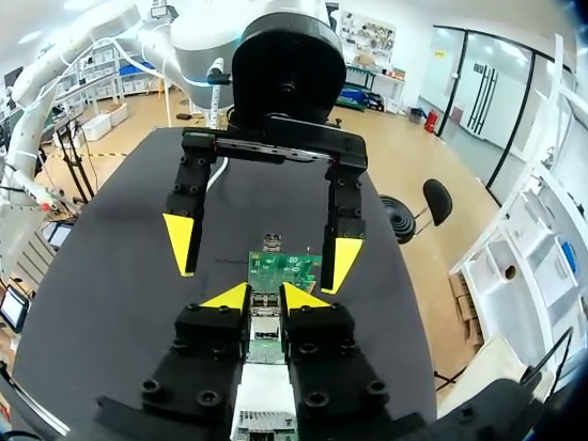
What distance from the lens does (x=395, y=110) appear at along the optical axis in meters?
3.584

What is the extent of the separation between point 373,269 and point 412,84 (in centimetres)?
454.8

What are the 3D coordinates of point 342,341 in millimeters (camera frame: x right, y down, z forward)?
(19, 45, 75)

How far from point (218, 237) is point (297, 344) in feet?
1.069

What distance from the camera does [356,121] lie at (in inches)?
113.75

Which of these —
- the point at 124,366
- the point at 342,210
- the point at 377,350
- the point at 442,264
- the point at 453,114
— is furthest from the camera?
the point at 453,114

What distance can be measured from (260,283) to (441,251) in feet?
5.518

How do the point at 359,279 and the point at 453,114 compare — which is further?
the point at 453,114

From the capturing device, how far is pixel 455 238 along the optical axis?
61.00 inches

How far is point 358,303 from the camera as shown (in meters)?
0.322

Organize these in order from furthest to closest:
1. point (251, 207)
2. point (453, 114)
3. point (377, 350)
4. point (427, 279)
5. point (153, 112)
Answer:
1. point (453, 114)
2. point (153, 112)
3. point (427, 279)
4. point (251, 207)
5. point (377, 350)

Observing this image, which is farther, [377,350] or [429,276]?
[429,276]

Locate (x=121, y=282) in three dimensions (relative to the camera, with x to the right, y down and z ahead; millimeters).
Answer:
(-267, 105, 269)

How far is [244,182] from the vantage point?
19.05 inches

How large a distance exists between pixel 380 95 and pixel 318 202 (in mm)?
3871

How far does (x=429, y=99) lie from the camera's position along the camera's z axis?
340.3 centimetres

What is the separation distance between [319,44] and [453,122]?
4529 mm

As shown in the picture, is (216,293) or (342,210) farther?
(216,293)

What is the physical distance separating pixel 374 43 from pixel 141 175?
4085mm

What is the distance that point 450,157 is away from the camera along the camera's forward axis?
272.4 cm

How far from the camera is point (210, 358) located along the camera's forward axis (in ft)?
0.203

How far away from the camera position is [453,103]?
9.616 ft

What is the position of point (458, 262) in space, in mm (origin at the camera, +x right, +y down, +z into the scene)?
(1149, 310, 1250)
